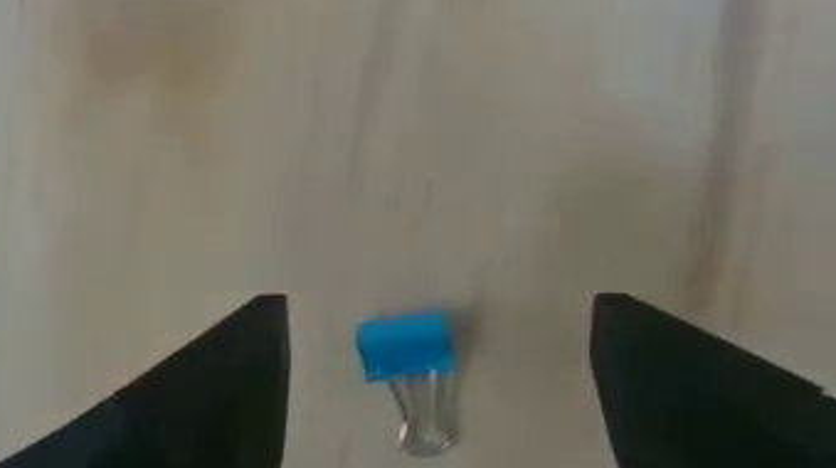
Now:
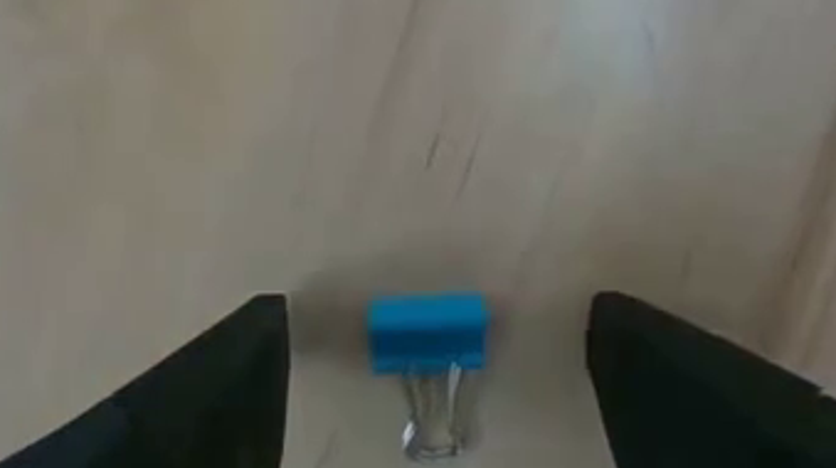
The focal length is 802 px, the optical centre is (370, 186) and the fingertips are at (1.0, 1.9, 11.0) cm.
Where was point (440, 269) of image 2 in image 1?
[412, 293]
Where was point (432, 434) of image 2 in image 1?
[423, 432]
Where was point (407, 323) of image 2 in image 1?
[389, 338]
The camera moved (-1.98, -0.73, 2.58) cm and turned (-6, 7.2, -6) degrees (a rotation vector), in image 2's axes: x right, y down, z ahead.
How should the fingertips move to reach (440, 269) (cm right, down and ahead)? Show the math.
In image 1: (412, 293)
Lens distortion: small
Without the rotation = (412, 293) rotated by (6, -7.2, 6) degrees = (304, 207)
Disparity in x = 304 - 440 = -136 px
Pixels from centre = 304 - 370 = -66 px
Depth = (focal length · move right - pixels from centre · move ahead) / disparity = (802 · (-1.98) - (-66) · 2.58) / (-136) = (-1587.96 - (-170.28)) / (-136) = -1417.68 / (-136) = 10.4 cm
Right of the camera = (x - centre x) · depth / focal length = (440 - 370) · 10.4 / 802 = 0.9 cm
Down from the camera = (y - centre y) · depth / focal length = (269 - 186) · 10.4 / 802 = 1.1 cm
From the fingertips = (right, down, depth) - fingertips = (0.9, 1.1, 10.4) - (1.0, 1.9, 11.0) = (-0.1, -0.8, -0.6) cm
Between the fingers? yes
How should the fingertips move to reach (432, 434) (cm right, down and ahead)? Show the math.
In image 1: (423, 432)
Lens distortion: small
Without the rotation = (423, 432) rotated by (6, -7.2, 6) degrees = (301, 342)
Disparity in x = 301 - 432 = -131 px
Pixels from centre = 301 - 370 = -69 px
Depth = (focal length · move right - pixels from centre · move ahead) / disparity = (802 · (-1.98) - (-69) · 2.58) / (-131) = (-1587.96 - (-178.02)) / (-131) = -1409.94 / (-131) = 10.8 cm
Right of the camera = (x - centre x) · depth / focal length = (432 - 370) · 10.8 / 802 = 0.8 cm
Down from the camera = (y - centre y) · depth / focal length = (434 - 186) · 10.8 / 802 = 3.3 cm
From the fingertips = (right, down, depth) - fingertips = (0.8, 3.3, 10.8) - (1.0, 1.9, 11.0) = (-0.2, 1.4, -0.2) cm
Between the fingers? maybe
